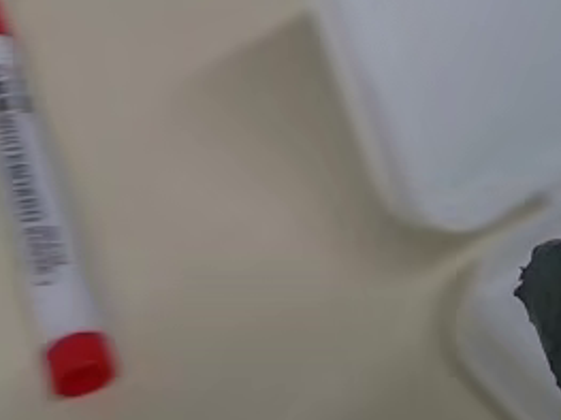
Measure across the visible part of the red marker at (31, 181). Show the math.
True size ≈ 1.2 cm
Edges: (2, 189), (54, 175)
Size in pixels = √((54 − 2)² + (189 − 175)²) = 54 px
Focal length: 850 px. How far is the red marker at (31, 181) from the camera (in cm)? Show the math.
Depth = focal length × true size ÷ size in pixels = 850 × 1.2 ÷ 54 = 18.9 cm
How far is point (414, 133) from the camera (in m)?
0.167
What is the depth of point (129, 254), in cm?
18.4
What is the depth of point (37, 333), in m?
0.174
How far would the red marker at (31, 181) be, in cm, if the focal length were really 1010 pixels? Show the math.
Depth = focal length × true size ÷ size in pixels = 1010 × 1.2 ÷ 54 = 22.4 cm
